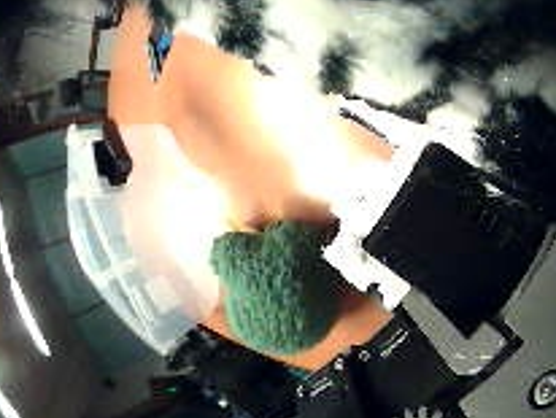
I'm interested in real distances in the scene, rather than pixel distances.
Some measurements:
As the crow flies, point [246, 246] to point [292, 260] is 3.7 cm.
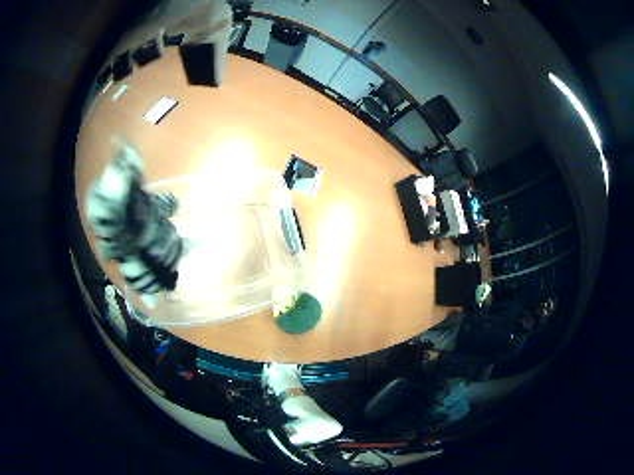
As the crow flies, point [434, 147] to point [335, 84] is 202.4 cm.
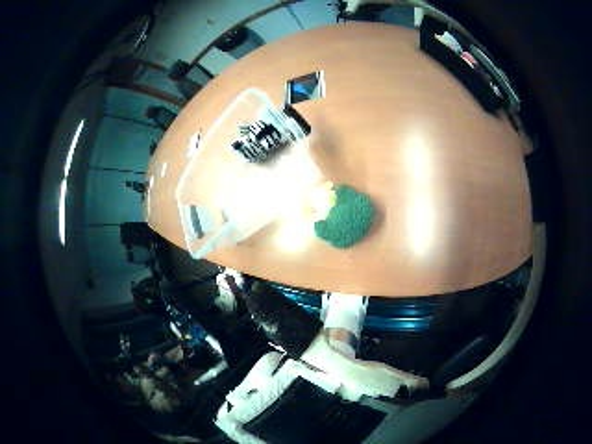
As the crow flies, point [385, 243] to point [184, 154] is 123.0 cm.
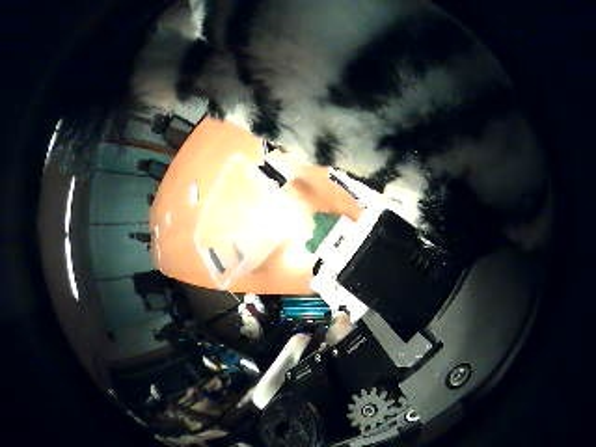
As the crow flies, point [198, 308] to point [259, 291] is 330.4 cm.
